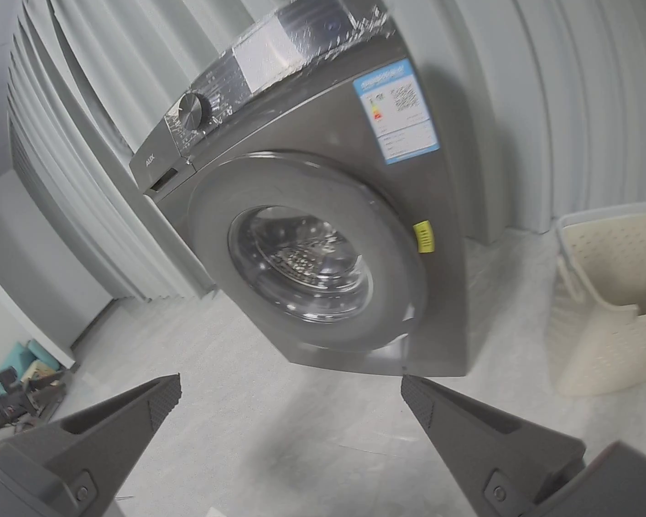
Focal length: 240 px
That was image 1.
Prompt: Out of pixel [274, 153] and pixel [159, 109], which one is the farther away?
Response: pixel [159, 109]

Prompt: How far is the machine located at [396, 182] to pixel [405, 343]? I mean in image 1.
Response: 38 cm

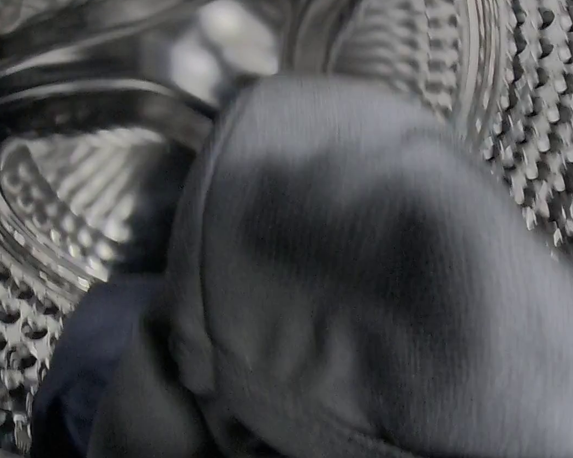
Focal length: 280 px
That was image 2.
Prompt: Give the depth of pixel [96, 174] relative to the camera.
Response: 22 cm

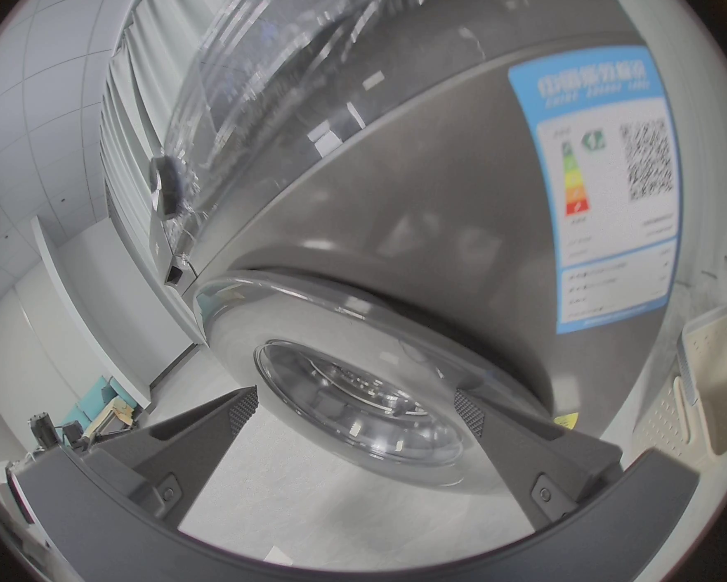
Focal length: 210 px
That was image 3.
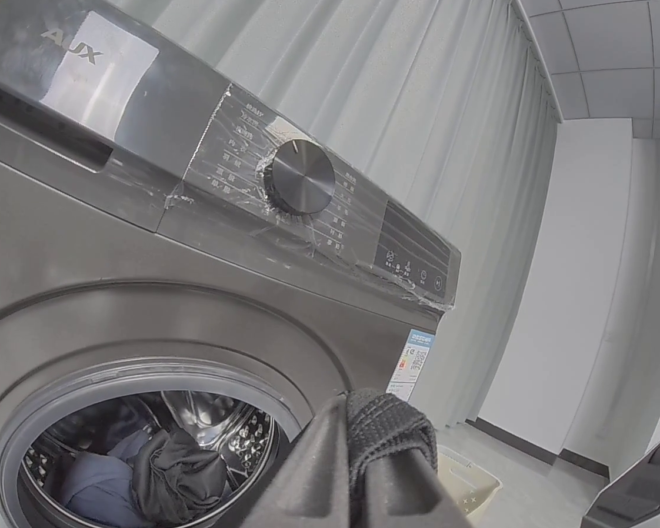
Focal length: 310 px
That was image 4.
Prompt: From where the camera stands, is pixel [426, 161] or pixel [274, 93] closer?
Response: pixel [274, 93]

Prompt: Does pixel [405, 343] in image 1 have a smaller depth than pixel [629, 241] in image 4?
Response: yes

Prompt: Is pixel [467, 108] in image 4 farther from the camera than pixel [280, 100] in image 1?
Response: yes

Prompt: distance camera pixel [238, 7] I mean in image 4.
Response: 62 cm

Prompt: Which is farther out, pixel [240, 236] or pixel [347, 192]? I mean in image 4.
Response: pixel [347, 192]

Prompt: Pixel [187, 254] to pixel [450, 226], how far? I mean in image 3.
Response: 21 cm

